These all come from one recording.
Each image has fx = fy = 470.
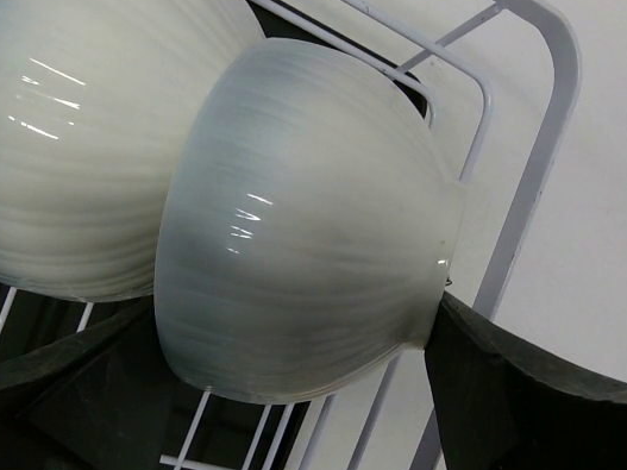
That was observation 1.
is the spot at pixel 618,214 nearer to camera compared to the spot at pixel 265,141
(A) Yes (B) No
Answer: (B)
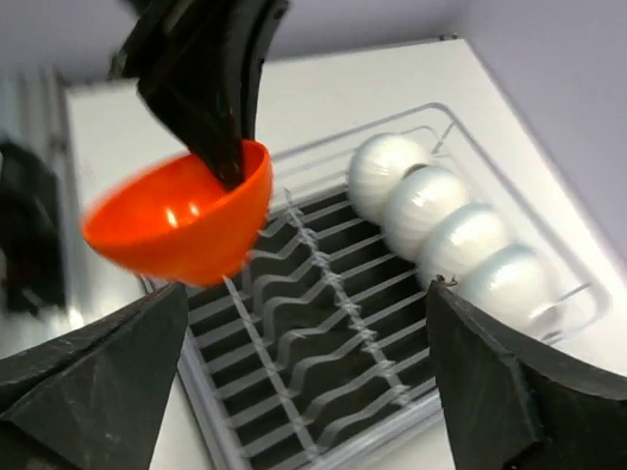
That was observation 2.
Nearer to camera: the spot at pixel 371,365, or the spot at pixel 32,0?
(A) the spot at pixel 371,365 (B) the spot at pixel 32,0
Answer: (A)
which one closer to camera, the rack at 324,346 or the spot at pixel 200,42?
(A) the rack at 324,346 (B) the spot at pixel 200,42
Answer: (B)
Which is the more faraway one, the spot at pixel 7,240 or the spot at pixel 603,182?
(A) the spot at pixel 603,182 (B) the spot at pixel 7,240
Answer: (A)
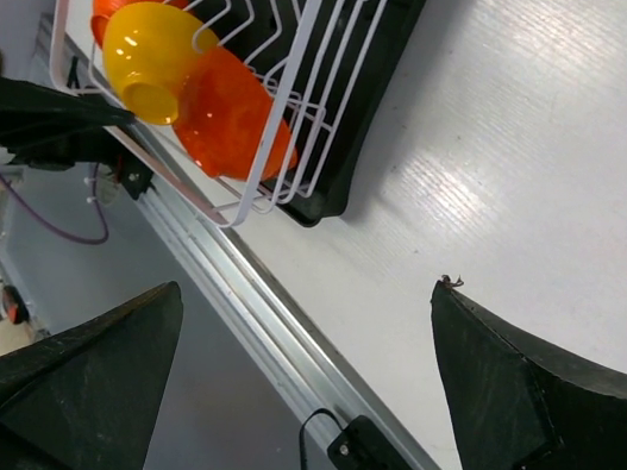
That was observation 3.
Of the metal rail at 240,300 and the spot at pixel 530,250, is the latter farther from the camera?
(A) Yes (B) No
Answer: (B)
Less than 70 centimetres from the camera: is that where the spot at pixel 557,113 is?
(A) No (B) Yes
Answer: (B)
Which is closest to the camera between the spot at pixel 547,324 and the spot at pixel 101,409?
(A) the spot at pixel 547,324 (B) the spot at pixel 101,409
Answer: (B)
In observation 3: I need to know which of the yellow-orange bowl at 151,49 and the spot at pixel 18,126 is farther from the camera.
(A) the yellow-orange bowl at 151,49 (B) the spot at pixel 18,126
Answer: (A)
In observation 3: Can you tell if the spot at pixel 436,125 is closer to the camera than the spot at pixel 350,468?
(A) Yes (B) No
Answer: (A)
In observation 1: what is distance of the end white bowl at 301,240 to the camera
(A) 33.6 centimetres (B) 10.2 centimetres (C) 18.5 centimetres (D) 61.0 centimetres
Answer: (B)
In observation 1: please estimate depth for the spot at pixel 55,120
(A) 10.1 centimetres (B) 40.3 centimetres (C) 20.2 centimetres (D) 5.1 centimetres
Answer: (A)
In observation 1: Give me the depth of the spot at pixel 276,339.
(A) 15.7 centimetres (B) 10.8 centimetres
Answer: (B)
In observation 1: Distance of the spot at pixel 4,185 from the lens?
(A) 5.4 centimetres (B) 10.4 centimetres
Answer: (B)
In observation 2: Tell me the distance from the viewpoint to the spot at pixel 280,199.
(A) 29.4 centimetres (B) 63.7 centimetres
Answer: (B)
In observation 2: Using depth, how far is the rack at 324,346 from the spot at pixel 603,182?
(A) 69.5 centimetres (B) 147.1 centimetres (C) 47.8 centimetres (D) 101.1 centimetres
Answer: (C)
